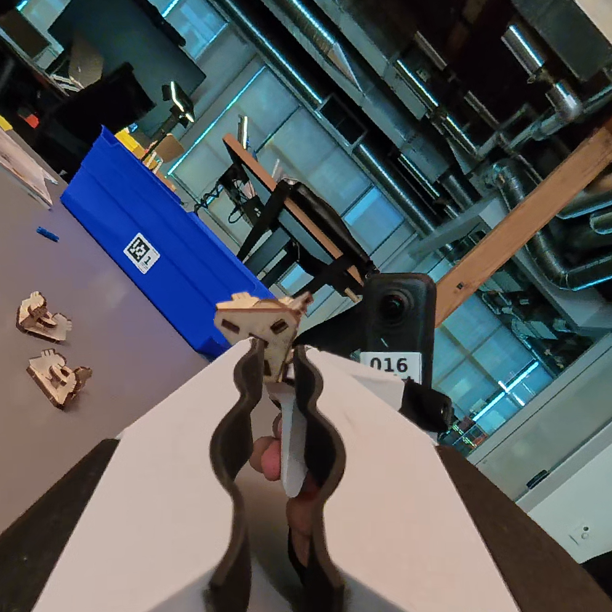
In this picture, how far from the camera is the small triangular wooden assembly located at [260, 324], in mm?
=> 150 mm
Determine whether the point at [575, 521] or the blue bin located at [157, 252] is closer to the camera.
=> the blue bin located at [157, 252]
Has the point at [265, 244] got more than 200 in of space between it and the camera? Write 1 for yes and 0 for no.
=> 0
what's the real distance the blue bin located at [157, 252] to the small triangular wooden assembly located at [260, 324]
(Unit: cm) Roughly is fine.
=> 47 cm
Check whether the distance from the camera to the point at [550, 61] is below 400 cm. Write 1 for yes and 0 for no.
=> 1
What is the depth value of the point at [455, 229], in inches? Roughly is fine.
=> 201 in
